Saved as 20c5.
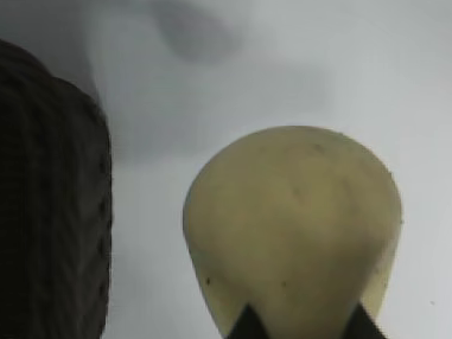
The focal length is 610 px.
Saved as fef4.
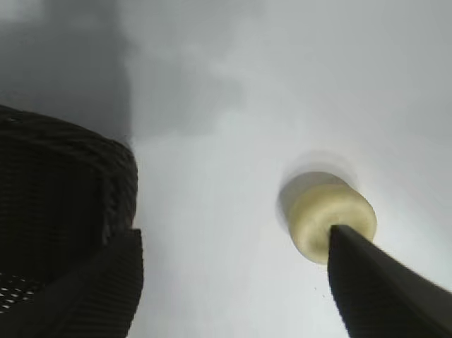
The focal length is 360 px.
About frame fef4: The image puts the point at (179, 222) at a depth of 25.3 cm.
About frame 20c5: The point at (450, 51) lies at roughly 31.2 cm from the camera.
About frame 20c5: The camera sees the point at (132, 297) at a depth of 35.4 cm.
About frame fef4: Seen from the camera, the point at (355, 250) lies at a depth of 10.0 cm.
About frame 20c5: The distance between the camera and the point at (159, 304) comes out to 35.1 cm.
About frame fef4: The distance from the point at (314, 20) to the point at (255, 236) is 15.1 cm.
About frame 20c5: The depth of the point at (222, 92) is 33.9 cm.
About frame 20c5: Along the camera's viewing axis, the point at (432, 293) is 31.9 cm out.
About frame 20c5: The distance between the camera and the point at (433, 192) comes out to 31.6 cm.
